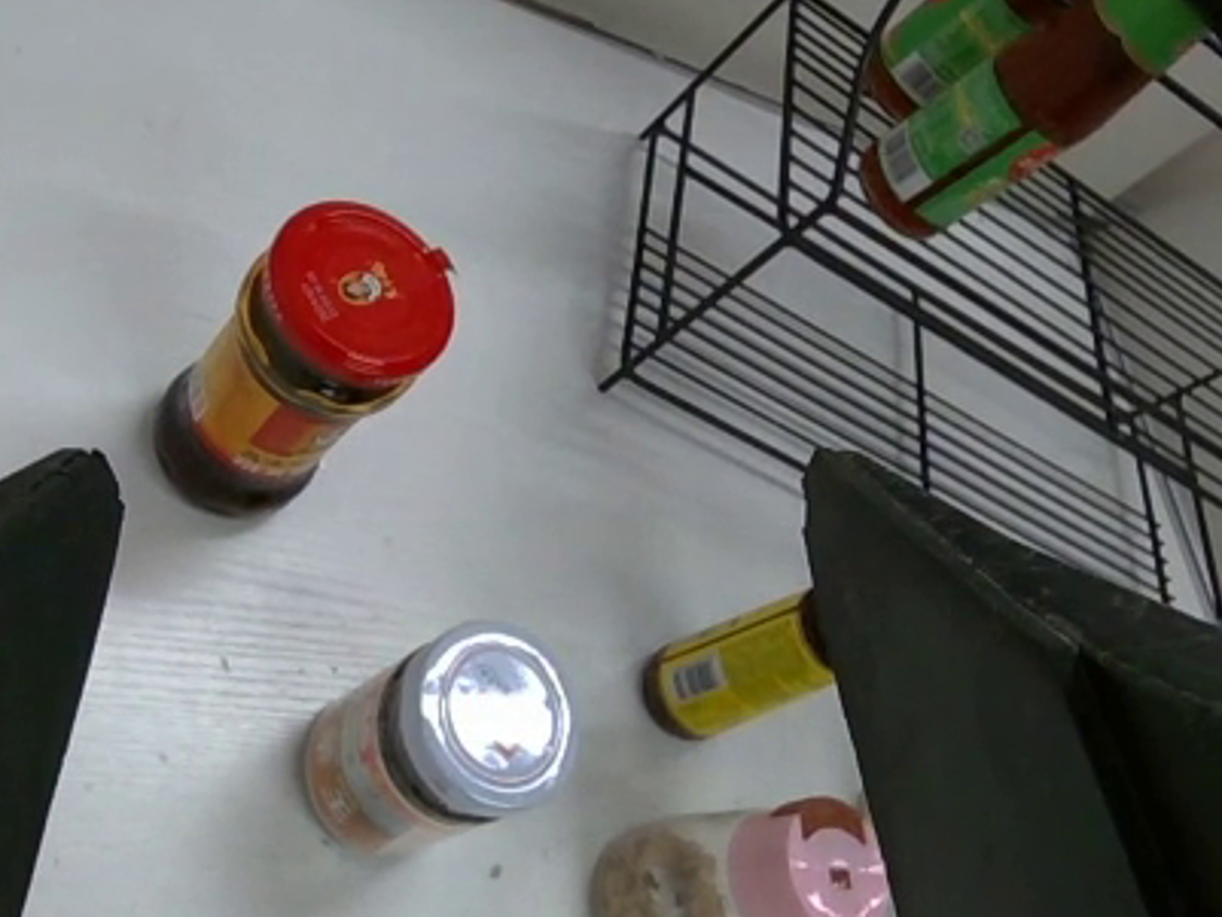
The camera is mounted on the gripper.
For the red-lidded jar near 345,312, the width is 53 millimetres.
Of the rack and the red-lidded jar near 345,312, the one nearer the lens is the red-lidded jar.
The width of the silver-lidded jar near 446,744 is 55 millimetres.
